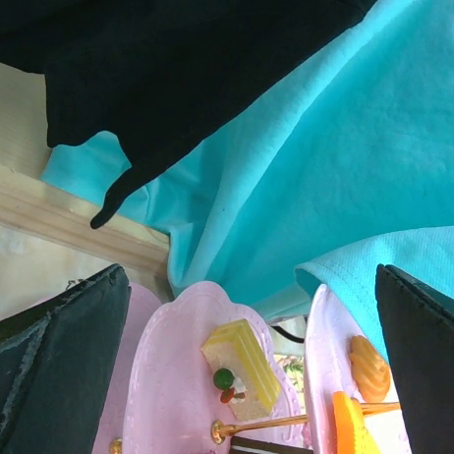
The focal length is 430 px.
After a quarter turn to the left, which edge would the yellow biscuit-like cake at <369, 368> be closer to, the top or bottom?
Top.

Swinging the camera to the right, is the yellow biscuit-like cake lost from view later or earlier than the middle of the current shot?
Later.

Taking min over x of the image's centre point and the black garment at <158, 55>, which would be picked, the centre or the object?
The object.

Right or left: which direction should I push the teal fabric at <447, 159> to widen its gap from the photo's centre line?
Right.

